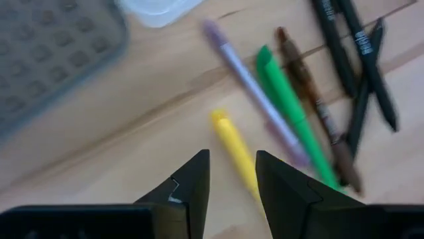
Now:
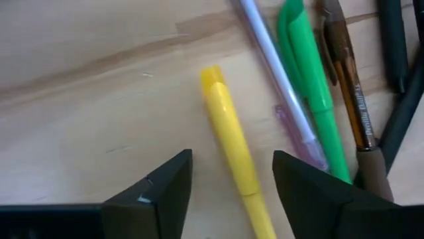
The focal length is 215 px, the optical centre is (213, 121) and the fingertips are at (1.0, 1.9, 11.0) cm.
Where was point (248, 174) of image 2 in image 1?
[253, 175]
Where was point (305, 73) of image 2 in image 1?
[280, 98]
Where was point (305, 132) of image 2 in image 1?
[289, 138]
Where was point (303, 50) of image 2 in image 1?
[276, 83]
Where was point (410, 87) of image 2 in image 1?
[361, 91]
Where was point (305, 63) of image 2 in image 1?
[279, 91]
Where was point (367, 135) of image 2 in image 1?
[331, 134]
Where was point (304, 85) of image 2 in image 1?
[282, 105]
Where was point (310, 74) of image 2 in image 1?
[284, 97]
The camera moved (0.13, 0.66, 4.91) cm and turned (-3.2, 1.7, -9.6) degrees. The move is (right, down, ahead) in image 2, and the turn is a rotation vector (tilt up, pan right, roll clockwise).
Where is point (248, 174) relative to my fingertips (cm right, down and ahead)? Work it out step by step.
In image 1: (253, 175)
Lens distortion: small
Without the rotation = (253, 175) rotated by (3.2, -1.7, 9.6) degrees = (238, 167)
Parallax in x = 238 - 248 = -10 px
Pixels from centre = 238 - 213 = 25 px
Depth = (focal length · move right - pixels from centre · move ahead) / parallax = (215 · 0.13 - 25 · 4.91) / (-10) = (27.95 - 122.75) / (-10) = -94.8 / (-10) = 9.5 cm
Right of the camera = (x - centre x) · depth / focal length = (248 - 213) · 9.5 / 215 = 1.5 cm
Down from the camera = (y - centre y) · depth / focal length = (174 - 121) · 9.5 / 215 = 2.3 cm
Offset = (right, down, depth) - fingertips = (1.5, 2.3, 9.5) - (1.0, 1.9, 11.0) = (0.5, 0.4, -1.5) cm
Would the fingertips close on that exact spot? yes
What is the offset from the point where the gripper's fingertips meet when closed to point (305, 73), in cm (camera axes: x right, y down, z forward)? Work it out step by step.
In image 1: (280, 98)
Lens distortion: small
Without the rotation = (280, 98) rotated by (3.2, -1.7, 9.6) degrees = (277, 97)
Parallax in x = 277 - 305 = -28 px
Pixels from centre = 277 - 213 = 64 px
Depth = (focal length · move right - pixels from centre · move ahead) / parallax = (215 · 0.13 - 64 · 4.91) / (-28) = (27.95 - 314.24) / (-28) = -286.29 / (-28) = 10.2 cm
Right of the camera = (x - centre x) · depth / focal length = (305 - 213) · 10.2 / 215 = 4.4 cm
Down from the camera = (y - centre y) · depth / focal length = (73 - 121) · 10.2 / 215 = -2.3 cm
Offset = (right, down, depth) - fingertips = (4.4, -2.3, 10.2) - (1.0, 1.9, 11.0) = (3.4, -4.2, -0.8) cm
Would the fingertips close on that exact spot? no
